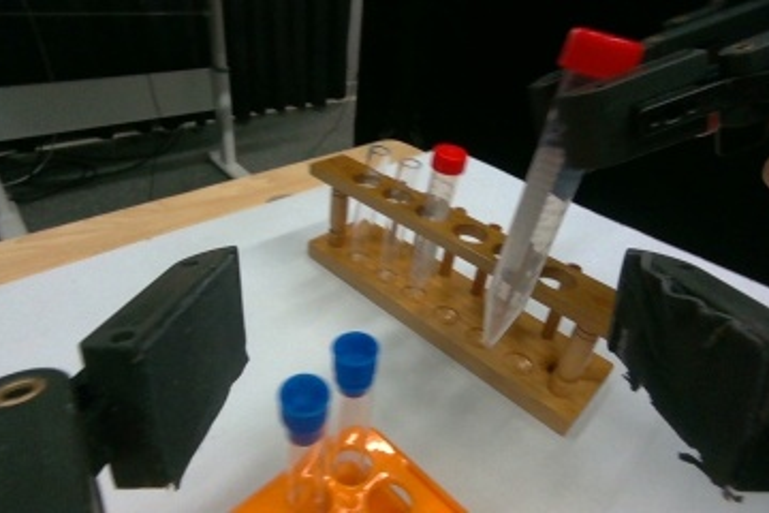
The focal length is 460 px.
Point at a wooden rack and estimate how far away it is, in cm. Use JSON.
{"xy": [543, 368], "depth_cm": 29.8}
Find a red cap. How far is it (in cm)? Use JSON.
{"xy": [599, 56], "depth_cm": 13.4}
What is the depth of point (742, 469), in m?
0.066
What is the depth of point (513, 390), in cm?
28.8
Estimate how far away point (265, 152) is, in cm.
204.7
